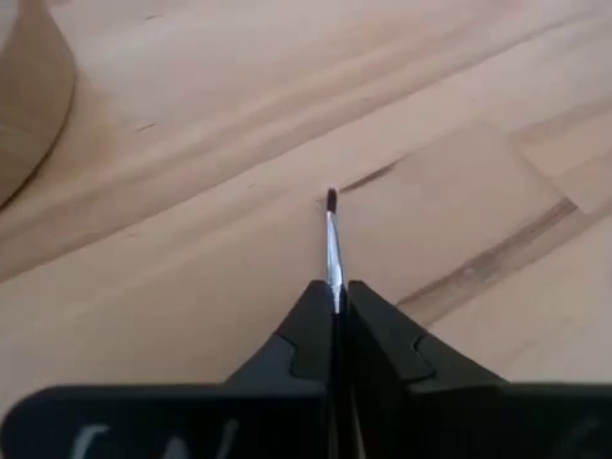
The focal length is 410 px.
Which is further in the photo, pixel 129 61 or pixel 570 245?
pixel 129 61

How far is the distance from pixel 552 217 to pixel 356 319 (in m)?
0.056

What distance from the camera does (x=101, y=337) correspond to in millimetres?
90

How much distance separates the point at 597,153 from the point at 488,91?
0.032 meters

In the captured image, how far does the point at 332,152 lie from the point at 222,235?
3.5 centimetres

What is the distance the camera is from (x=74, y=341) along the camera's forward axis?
8.9cm

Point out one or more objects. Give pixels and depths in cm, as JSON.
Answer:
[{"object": "thin brush", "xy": [334, 242], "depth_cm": 9.8}]

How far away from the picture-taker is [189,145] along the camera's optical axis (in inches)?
4.26

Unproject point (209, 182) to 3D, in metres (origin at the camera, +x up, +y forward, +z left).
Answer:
(0.012, 0.104, 0.024)

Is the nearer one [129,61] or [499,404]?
[499,404]

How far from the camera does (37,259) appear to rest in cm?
9.7

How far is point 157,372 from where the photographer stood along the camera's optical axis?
0.087 metres

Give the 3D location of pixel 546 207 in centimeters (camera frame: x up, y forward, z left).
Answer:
(0.5, 10.1, -5.9)

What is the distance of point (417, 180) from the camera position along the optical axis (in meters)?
0.104

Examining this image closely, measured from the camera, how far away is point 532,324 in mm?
90

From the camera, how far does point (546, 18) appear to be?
126 millimetres

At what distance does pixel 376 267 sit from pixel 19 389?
0.082 metres
